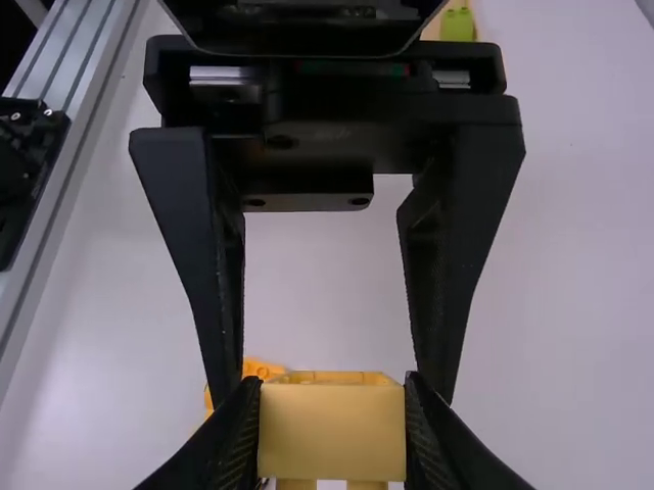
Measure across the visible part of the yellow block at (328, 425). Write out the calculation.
Physical size ≈ 3.1 cm
Edges: (260, 425), (404, 427)
Size in pixels = sqrt((404 - 260)^2 + (427 - 425)^2) = 144 px
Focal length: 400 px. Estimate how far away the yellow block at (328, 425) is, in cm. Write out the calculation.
Depth = focal length * physical size / size in pixels = 400 * 3.1 / 144 = 8.6 cm
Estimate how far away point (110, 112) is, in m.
0.51
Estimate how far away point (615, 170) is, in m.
0.38
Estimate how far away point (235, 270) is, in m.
0.13
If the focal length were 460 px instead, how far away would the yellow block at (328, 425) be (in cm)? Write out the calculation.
Depth = focal length * physical size / size in pixels = 460 * 3.1 / 144 = 9.9 cm
